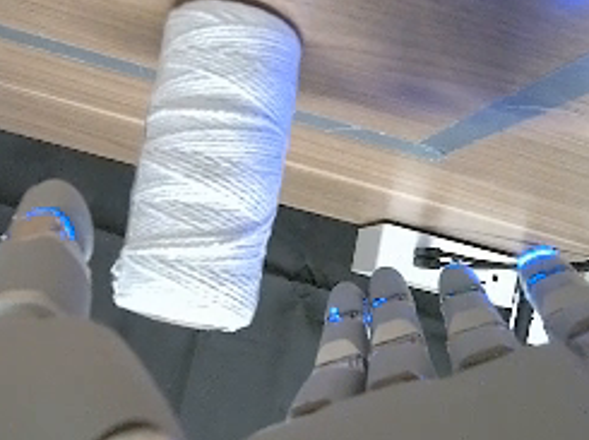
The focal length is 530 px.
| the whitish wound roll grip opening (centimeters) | 4.6 |
